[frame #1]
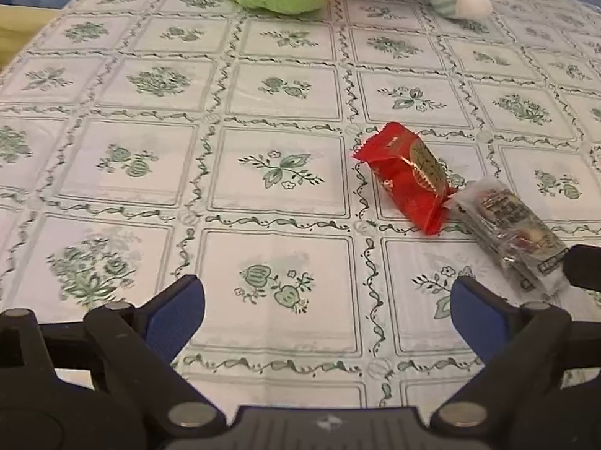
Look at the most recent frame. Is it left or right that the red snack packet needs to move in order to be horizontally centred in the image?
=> Left
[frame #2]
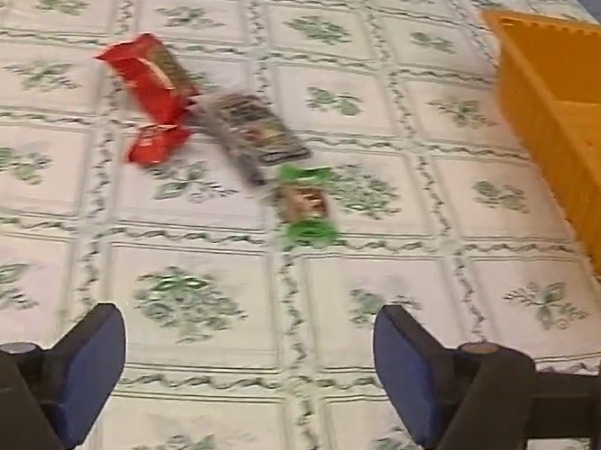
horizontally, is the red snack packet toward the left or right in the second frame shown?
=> Left
